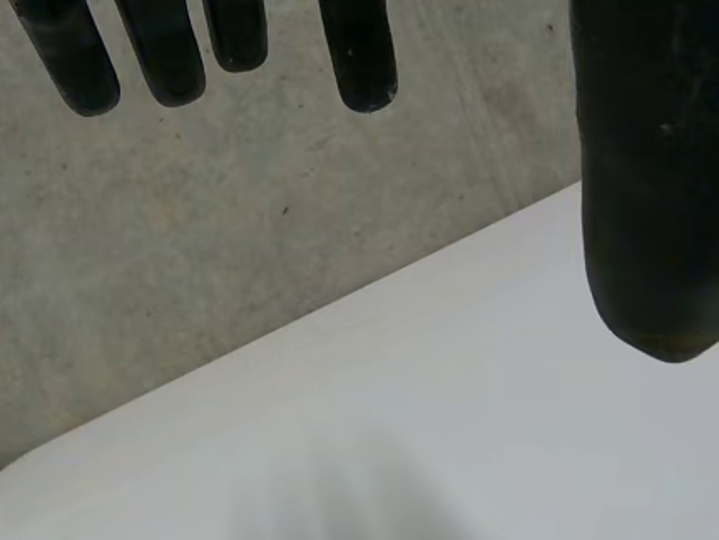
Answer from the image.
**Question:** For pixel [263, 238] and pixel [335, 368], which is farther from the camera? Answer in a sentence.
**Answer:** Pixel [263, 238] is farther.

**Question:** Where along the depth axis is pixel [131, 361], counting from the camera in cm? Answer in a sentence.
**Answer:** It's roughly 61.5 centimetres from the lens.

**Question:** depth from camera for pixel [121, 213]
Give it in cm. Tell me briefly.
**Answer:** Around 58.5 centimetres.

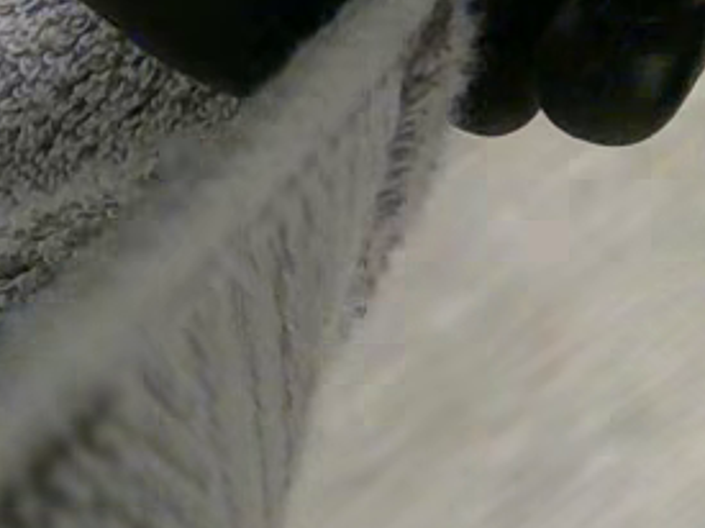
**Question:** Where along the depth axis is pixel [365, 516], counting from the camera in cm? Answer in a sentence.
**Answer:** It's roughly 52.8 centimetres from the lens.

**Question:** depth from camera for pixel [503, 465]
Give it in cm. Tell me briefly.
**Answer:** Around 50.4 centimetres.

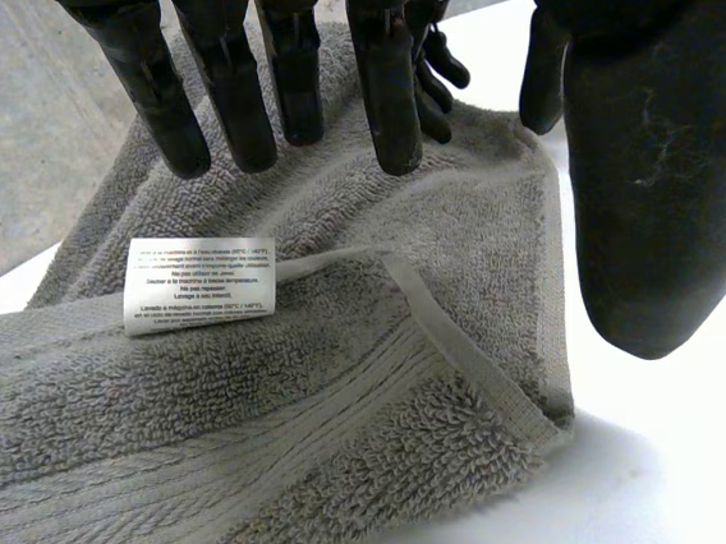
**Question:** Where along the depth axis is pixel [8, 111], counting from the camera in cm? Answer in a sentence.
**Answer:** It's roughly 57.1 centimetres from the lens.

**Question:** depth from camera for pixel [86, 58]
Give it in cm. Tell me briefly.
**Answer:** Around 61.0 centimetres.

